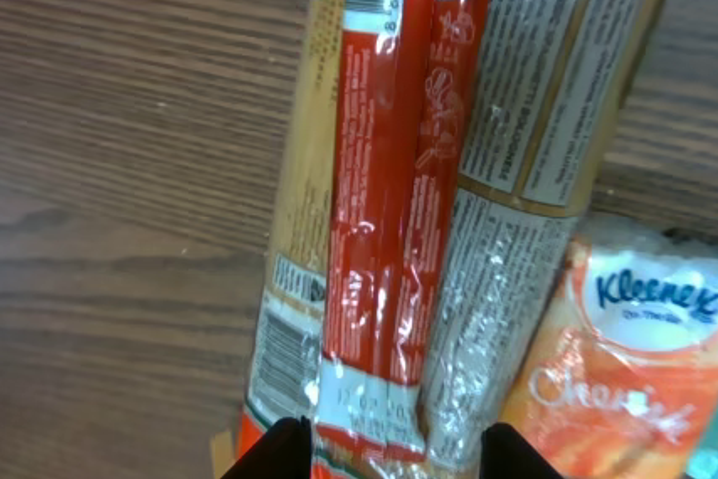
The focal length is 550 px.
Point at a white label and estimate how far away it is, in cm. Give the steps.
Location: (607, 29)
Opposite edges: (568, 65), (611, 80)
Span in pixels = √((611 − 568)² + (80 − 65)²) = 46 px
Actual span ≈ 1.0 cm
Distance = focal length × actual span / span in pixels = 550 × 1.0 / 46 = 12.0 cm
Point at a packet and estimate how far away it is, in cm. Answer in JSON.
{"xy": [656, 306], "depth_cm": 13.4}
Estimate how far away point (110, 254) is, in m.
0.207
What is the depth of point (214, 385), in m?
0.216
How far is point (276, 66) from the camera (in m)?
0.166
